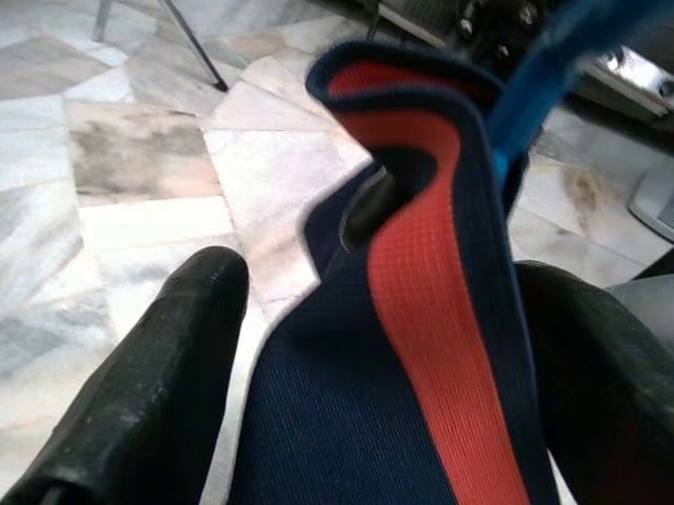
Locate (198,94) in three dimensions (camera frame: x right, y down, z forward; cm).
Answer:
(-40.4, -44.5, 119.7)

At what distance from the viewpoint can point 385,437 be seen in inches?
3.06

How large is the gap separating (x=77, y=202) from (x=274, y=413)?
1.059m

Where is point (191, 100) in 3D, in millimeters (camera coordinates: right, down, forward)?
(-419, -420, 1180)

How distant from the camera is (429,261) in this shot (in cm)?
6.8

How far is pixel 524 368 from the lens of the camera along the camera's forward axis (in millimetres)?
69

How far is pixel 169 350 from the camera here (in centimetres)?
6.4

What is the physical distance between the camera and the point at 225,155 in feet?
3.573

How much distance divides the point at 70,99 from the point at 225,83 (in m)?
0.409

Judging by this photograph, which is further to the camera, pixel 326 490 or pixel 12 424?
pixel 12 424

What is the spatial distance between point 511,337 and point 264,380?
43mm

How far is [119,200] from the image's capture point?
0.968 m

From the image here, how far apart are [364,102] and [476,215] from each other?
1.17 inches

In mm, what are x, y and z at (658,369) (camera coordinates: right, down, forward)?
(45, 17, 60)

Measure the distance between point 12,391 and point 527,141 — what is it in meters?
0.932

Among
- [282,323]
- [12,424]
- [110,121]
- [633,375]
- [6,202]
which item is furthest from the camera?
[110,121]

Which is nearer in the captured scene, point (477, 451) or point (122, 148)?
point (477, 451)

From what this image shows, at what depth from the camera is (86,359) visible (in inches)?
30.63

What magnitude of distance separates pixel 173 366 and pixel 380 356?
0.117ft

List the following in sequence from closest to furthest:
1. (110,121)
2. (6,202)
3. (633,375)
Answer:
(633,375) < (6,202) < (110,121)

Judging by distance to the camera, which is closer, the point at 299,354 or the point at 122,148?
the point at 299,354

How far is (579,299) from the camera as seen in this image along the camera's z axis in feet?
0.246

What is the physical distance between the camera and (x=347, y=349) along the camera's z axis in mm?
81
